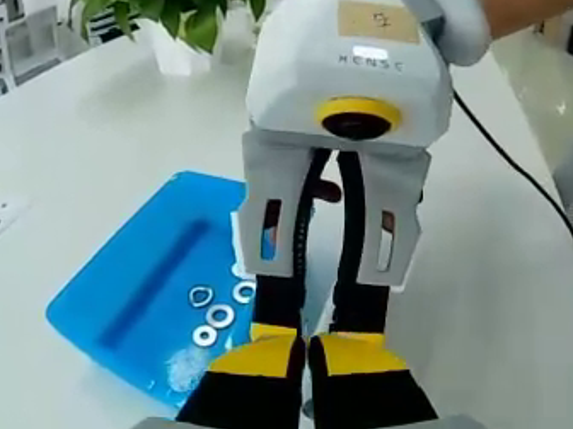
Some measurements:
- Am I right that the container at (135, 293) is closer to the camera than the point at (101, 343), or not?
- no
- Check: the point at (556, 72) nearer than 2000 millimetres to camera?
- no
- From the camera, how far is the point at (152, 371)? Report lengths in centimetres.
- 20.9 centimetres
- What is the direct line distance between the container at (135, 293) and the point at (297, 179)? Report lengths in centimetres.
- 17.2 centimetres
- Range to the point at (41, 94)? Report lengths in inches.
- 26.3 inches
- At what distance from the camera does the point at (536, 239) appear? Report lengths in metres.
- 0.276 metres
